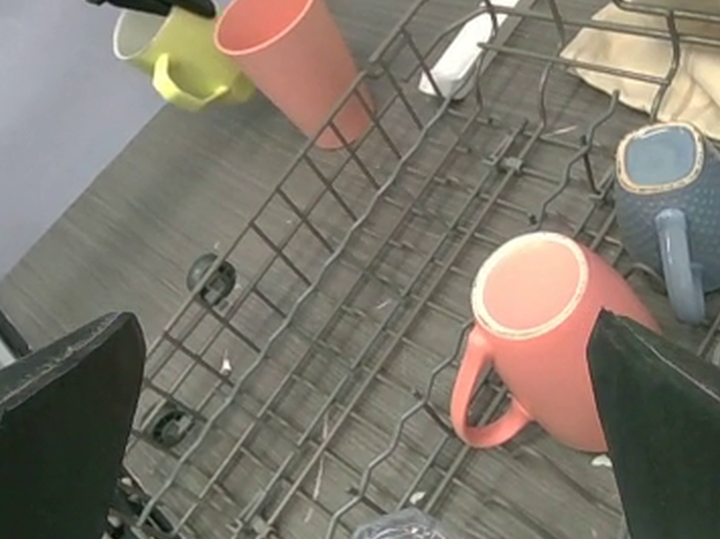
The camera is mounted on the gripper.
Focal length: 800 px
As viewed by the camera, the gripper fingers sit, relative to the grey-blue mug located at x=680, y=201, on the left.
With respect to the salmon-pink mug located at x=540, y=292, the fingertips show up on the left side of the frame.
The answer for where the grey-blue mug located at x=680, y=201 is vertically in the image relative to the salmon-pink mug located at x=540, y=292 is up.
